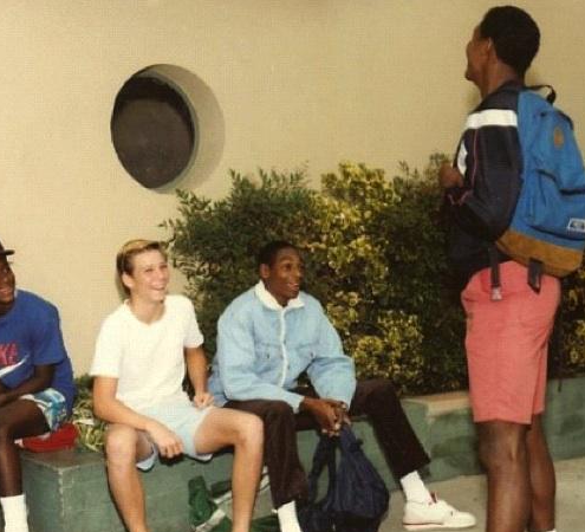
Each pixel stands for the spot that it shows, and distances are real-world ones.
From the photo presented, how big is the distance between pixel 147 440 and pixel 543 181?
6.93ft

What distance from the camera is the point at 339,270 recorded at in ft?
21.8

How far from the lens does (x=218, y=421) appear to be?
17.6ft

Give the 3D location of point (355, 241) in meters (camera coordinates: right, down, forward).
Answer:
(0.33, -0.13, 6.57)

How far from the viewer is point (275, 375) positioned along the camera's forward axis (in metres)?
5.82

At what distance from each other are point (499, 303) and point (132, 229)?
286cm

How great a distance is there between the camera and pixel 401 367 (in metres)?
6.78

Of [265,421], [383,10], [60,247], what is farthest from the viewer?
[383,10]

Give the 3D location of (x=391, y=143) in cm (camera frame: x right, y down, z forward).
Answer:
(61, -75, 769)

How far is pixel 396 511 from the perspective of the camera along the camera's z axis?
6036mm

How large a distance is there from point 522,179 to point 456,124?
3929 millimetres

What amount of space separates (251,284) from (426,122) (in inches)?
80.2

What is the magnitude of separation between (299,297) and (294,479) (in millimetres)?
981

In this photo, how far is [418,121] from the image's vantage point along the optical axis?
7.82 m

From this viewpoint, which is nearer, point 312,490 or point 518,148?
point 518,148

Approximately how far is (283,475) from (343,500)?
33 cm

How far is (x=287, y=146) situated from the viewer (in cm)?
721

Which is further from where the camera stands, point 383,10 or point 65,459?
point 383,10

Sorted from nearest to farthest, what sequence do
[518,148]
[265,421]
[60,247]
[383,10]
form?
[518,148] < [265,421] < [60,247] < [383,10]

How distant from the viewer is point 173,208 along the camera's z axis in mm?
6773

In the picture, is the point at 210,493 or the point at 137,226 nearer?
the point at 210,493

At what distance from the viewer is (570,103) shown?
340 inches

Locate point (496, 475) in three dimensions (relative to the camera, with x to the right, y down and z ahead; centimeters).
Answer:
(69, 71, 423)
